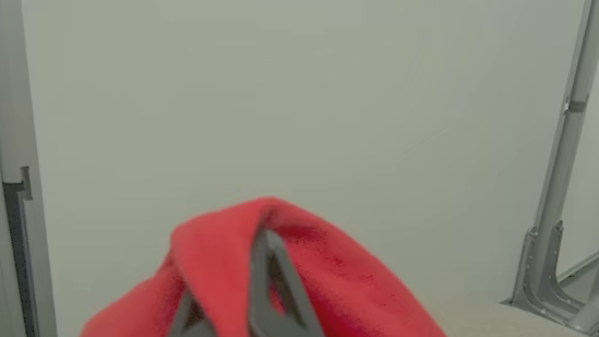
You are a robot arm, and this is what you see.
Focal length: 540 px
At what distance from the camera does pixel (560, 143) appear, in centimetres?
112.5 cm
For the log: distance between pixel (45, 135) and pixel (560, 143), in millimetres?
992 mm
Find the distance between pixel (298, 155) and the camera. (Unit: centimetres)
69.6 cm
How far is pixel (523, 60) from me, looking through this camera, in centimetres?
96.5 cm
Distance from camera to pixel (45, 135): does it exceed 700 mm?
No
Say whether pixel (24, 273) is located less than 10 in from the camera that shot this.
No
